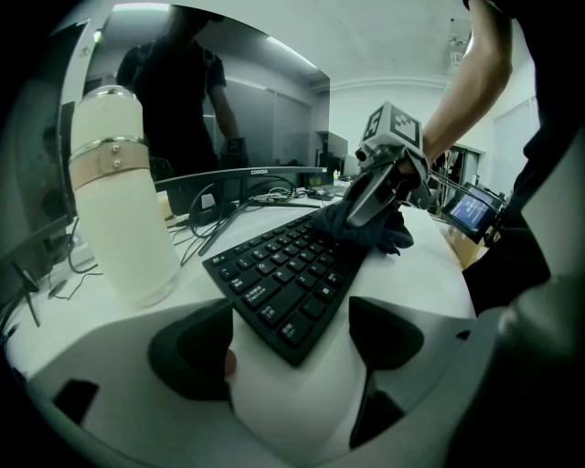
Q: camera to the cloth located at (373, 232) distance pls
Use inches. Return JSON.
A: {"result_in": 6.6}
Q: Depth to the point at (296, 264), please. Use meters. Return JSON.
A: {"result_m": 0.130}
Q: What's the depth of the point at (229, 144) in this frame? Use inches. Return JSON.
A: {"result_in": 8.7}
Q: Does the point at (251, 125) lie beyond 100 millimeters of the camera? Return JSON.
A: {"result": true}
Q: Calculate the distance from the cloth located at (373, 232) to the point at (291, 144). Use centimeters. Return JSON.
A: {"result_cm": 31.0}
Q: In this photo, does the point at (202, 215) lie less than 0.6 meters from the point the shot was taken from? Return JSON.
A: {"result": true}
